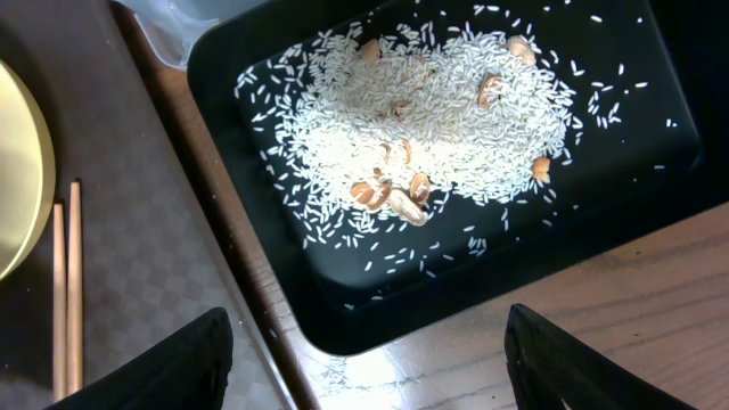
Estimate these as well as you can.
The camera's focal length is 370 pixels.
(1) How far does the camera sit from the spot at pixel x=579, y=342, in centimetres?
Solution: 7.2 centimetres
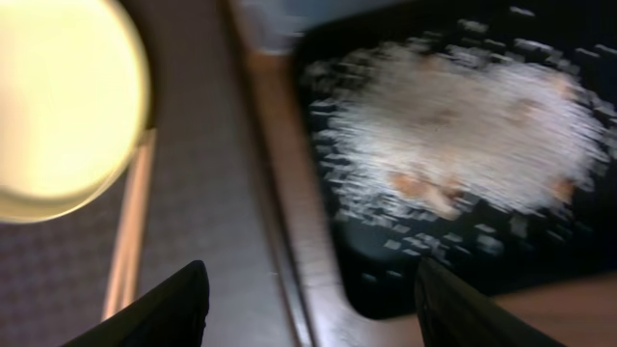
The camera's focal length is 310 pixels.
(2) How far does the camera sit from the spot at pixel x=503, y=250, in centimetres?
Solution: 22.1 centimetres
